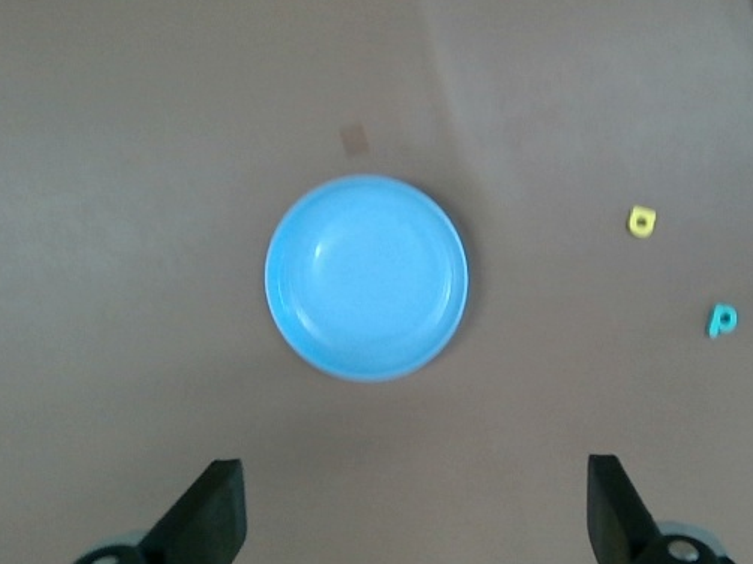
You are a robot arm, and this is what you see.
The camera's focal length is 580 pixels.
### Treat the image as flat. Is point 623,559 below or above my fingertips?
Below.

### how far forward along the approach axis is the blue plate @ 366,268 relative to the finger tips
42.1 centimetres.

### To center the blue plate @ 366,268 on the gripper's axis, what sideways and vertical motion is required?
Left: 8.0 centimetres; up: 0.6 centimetres.

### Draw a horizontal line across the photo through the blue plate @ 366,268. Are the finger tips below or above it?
Below.

